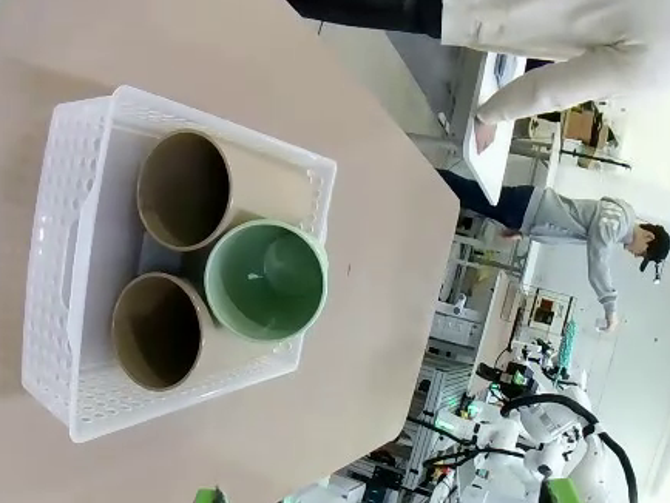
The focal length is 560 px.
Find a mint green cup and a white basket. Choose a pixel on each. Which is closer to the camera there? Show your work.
Mint green cup: pixel (267, 267), depth ≈ 40.7 cm
White basket: pixel (88, 247), depth ≈ 27.9 cm
Compare the depths: 27.9 < 40.7
Closer to the camera: white basket
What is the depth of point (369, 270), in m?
0.85
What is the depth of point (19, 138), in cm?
28.3
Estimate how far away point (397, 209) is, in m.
0.89
